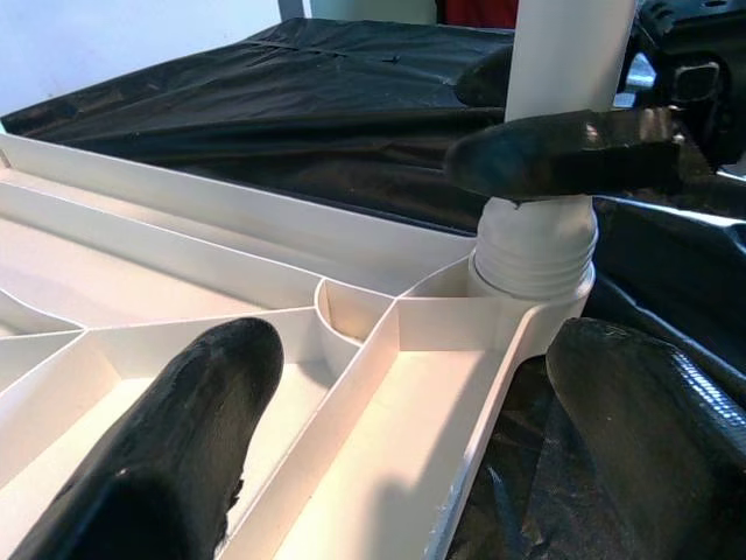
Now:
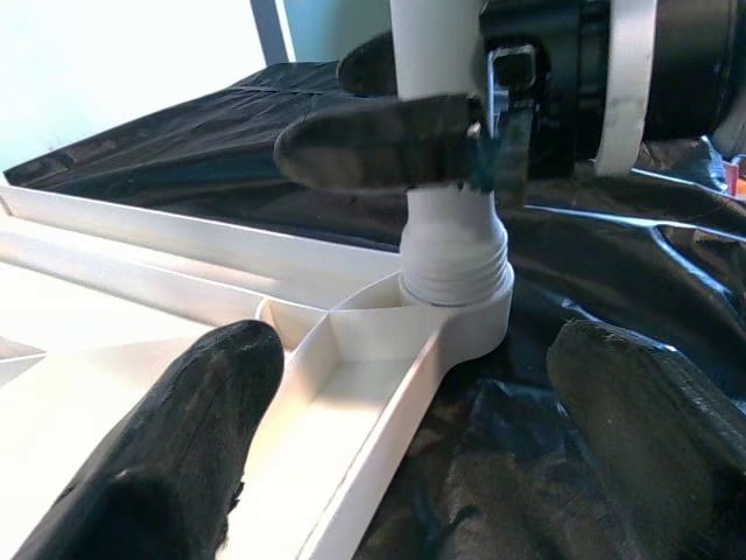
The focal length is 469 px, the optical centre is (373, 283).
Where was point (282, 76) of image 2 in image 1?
[300, 33]
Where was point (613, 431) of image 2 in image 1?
on the gripper
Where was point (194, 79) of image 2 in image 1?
[203, 30]
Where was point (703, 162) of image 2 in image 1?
out of view
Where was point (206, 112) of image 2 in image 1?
[220, 67]
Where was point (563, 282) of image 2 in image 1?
[631, 277]
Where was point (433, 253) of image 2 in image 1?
[518, 242]
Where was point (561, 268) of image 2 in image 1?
[627, 262]
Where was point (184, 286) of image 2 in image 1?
[225, 259]
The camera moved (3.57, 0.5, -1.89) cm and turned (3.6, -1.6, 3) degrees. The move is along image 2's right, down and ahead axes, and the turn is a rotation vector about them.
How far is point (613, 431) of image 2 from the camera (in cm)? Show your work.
In image 1: it moves with the camera, so can't triangulate
Estimated depth: about 8.0 cm
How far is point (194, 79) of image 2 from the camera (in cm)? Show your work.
In image 1: (203, 30)
Lens distortion: small
With the camera's turn undone = (203, 30) rotated by (-3.6, 1.6, -3) degrees = (211, 77)
Shift in x = 211 - 194 = 17 px
Pixels from centre = 211 - 373 = -162 px
Depth = (focal length * move right - pixels from centre * move ahead) / shift = (469 * 3.57 - (-162) * (-1.89)) / 17 = (1674.33 - 306.18) / 17 = 1368.15 / 17 = 80.5 cm
